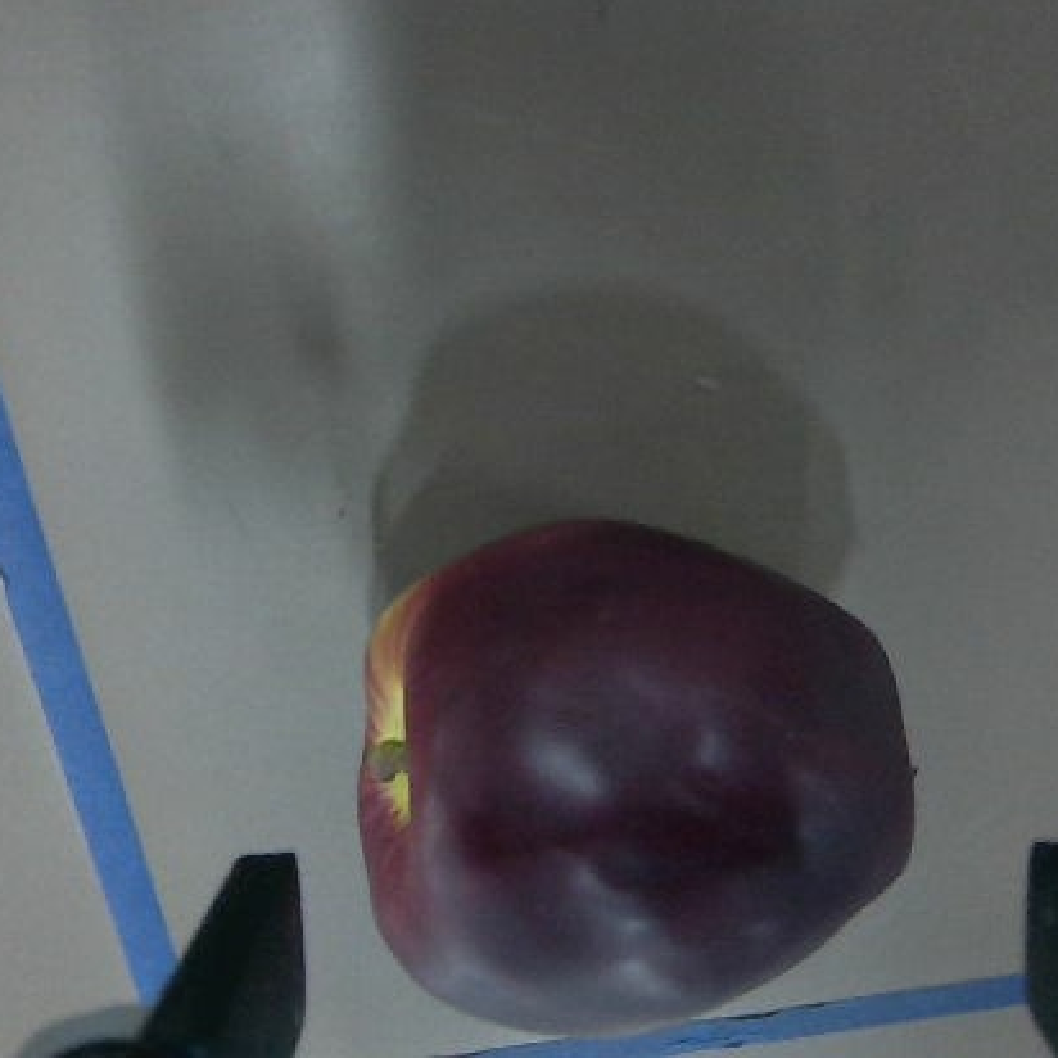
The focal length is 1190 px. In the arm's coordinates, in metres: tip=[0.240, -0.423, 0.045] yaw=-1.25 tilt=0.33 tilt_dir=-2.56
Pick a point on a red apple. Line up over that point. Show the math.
Red apple: at (635, 781)
Going straight down, the gripper lands at: (656, 872)
Gap right in the image ≈ -0.002 m
Gap up in the image ≈ 0.012 m
Image right, in the arm's axes = (cos(yaw), sin(yaw)) = (cos(-1.25), sin(-1.25)) = (0.315, -0.949)
Image up, in the arm's axes = (-sin(yaw), cos(yaw)) = (0.949, 0.315)
Move = gap right × image right + gap up × image up = -0.002 × (0.315, -0.949) + 0.012 × (0.949, 0.315) = (0.011, 0.006) m
New position = tip + move = (0.240, -0.423) + (0.011, 0.006) = (0.251, -0.417) m
Distance to move = √(0.011² + 0.006²) = 0.013 m
Lined up before moving (within 0.02 m)? 0.013 < 0.02, so yes
